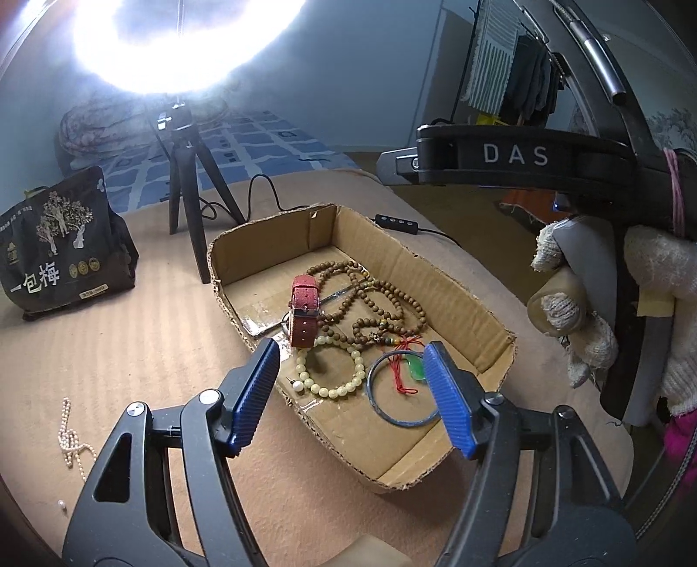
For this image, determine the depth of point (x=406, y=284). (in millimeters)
282 millimeters

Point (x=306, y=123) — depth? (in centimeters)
148.3 centimeters

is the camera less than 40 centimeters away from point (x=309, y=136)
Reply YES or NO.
NO

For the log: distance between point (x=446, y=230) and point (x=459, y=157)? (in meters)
1.164 meters

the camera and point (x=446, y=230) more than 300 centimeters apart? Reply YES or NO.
NO

